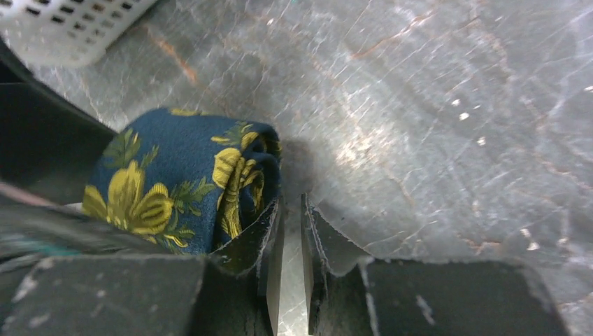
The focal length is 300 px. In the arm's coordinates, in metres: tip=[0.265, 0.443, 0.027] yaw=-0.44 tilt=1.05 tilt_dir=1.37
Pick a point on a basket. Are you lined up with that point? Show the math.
Basket: pixel (58, 31)
Where the gripper would land if it went straight down: (303, 203)
Offset right in the picture ≈ -0.151 m
Offset up in the picture ≈ 0.108 m
Picture right, in the arm's axes = (cos(yaw), sin(yaw)) = (cos(-0.44), sin(-0.44)) = (0.905, -0.426)
Picture up, in the arm's axes = (-sin(yaw), cos(yaw)) = (0.426, 0.905)
Move = offset right * picture right + offset up * picture up = -0.151 * (0.905, -0.426) + 0.108 * (0.426, 0.905) = (-0.091, 0.162) m
New position = tip + move = (0.265, 0.443) + (-0.091, 0.162) = (0.174, 0.605) m
Length of the move = sqrt((-0.091)^2 + 0.162^2) = 0.186 m
Lined up (within 0.02 m)? 0.186 >= 0.02, so no
